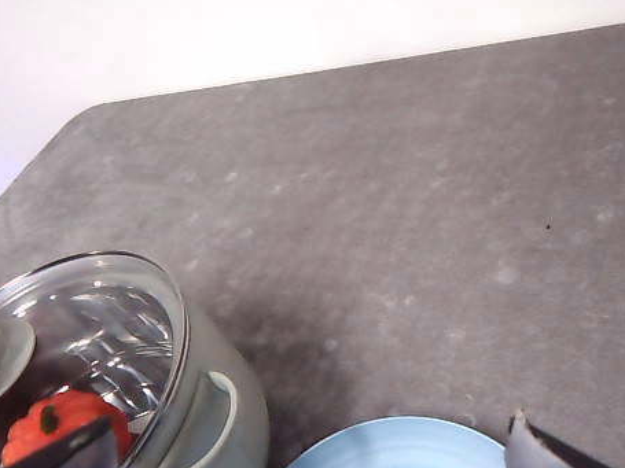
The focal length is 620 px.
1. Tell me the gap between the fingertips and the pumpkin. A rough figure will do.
The fingertips are 13 inches from the pumpkin.
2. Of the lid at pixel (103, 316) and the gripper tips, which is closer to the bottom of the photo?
The gripper tips are closer to the bottom edge than the lid at pixel (103, 316).
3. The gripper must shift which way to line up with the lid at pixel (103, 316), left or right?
Left, I think.
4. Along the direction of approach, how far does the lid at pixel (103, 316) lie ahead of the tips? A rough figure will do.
Still 13 inches.
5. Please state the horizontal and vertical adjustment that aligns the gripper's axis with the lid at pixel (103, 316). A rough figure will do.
Move the gripper 6 inches left and 4 inches down.
